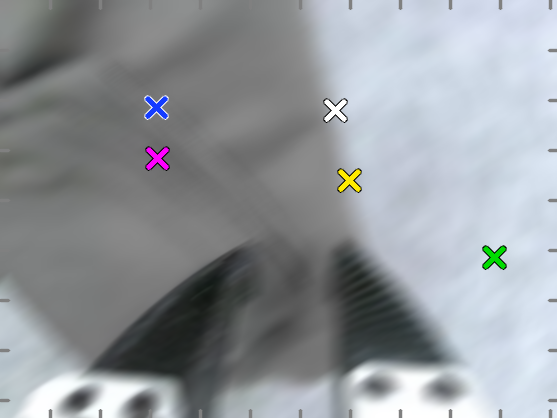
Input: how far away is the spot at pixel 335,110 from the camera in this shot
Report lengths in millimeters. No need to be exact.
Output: 156 millimeters
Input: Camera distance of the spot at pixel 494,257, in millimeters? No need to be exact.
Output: 213 millimeters
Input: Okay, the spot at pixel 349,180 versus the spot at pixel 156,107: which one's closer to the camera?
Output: The spot at pixel 156,107
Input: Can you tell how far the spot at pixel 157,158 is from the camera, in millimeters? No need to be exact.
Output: 145 millimeters
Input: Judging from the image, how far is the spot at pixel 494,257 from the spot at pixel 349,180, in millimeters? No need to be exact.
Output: 103 millimeters
